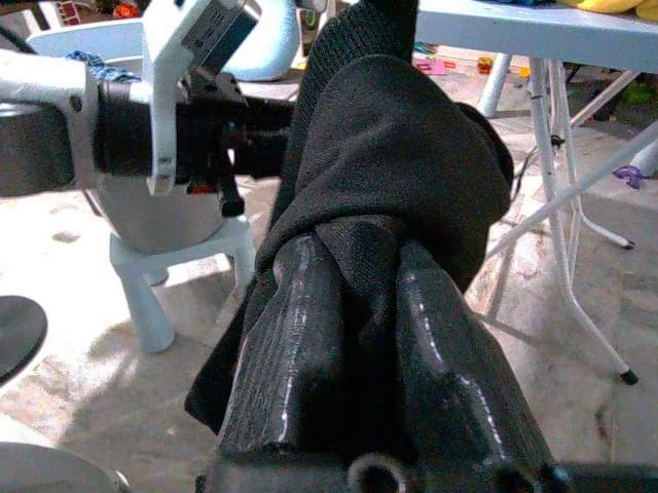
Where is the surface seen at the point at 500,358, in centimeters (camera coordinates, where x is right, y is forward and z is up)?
(2.6, 6.4, -1.8)

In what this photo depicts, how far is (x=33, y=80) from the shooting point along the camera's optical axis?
19.1cm

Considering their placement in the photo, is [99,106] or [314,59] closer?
[314,59]

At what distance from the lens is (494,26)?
519mm

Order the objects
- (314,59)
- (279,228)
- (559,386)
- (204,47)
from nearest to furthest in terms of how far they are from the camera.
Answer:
(279,228)
(314,59)
(204,47)
(559,386)

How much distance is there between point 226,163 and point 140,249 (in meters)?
0.68

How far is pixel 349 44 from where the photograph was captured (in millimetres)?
125

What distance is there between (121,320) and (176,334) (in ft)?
0.52

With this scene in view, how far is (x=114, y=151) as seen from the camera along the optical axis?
0.22 meters

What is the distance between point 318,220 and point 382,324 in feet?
0.10

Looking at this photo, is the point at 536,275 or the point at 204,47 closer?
the point at 204,47

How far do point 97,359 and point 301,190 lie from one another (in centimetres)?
106.9

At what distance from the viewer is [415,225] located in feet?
0.30

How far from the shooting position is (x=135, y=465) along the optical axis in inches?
32.36

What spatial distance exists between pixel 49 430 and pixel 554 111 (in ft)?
4.15

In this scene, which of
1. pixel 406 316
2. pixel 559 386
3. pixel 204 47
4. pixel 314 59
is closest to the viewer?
pixel 406 316

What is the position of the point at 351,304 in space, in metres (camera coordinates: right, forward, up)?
(0.004, 0.073, -0.011)

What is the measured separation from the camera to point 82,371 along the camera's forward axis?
3.161 ft

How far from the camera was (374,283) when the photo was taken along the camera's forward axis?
75 mm

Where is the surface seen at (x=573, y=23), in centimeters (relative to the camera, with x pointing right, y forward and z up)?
(28.5, 48.7, 25.6)

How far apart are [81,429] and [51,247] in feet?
2.08

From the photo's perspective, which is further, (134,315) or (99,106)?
(134,315)

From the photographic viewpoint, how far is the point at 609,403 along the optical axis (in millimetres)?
888
